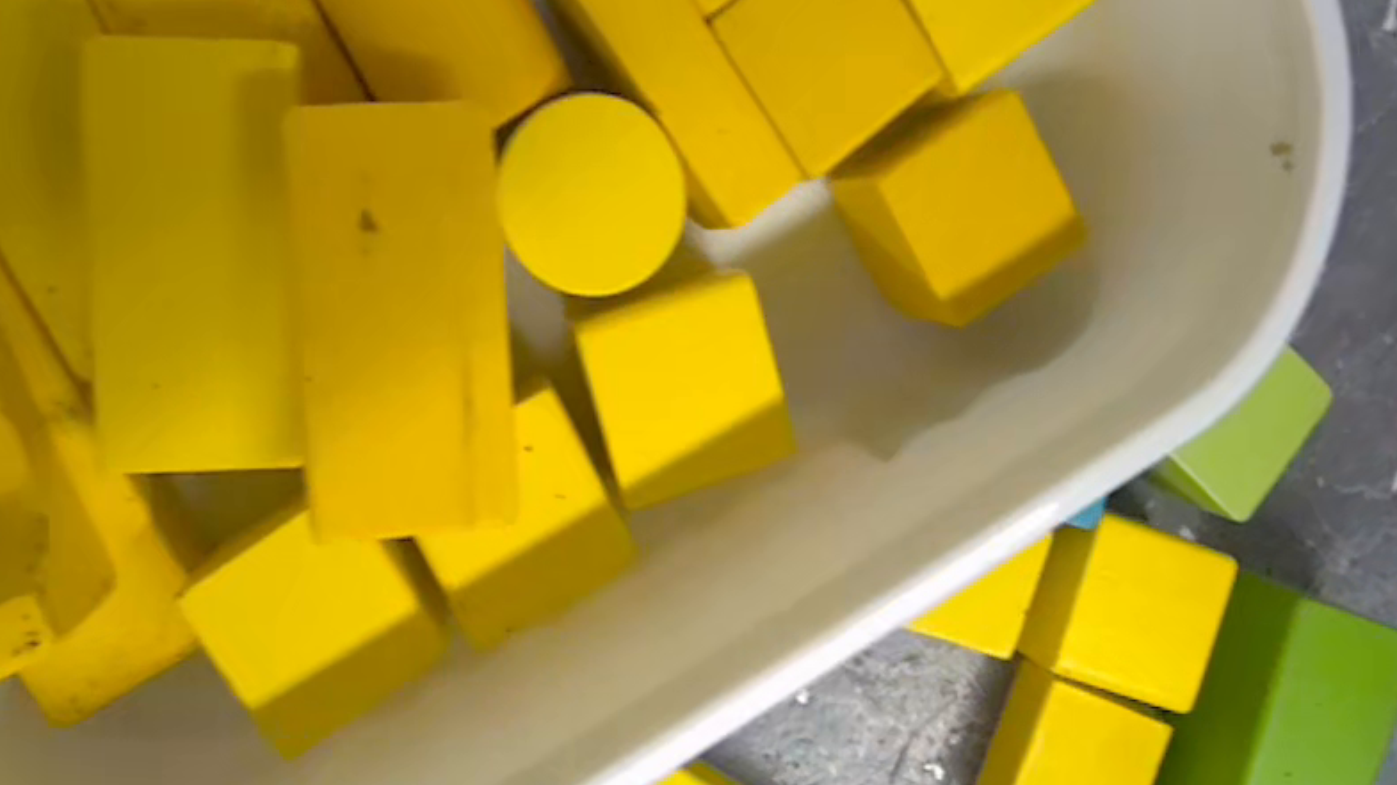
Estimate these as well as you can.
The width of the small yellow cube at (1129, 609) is 3 cm.
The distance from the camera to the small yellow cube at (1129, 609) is 22 cm.
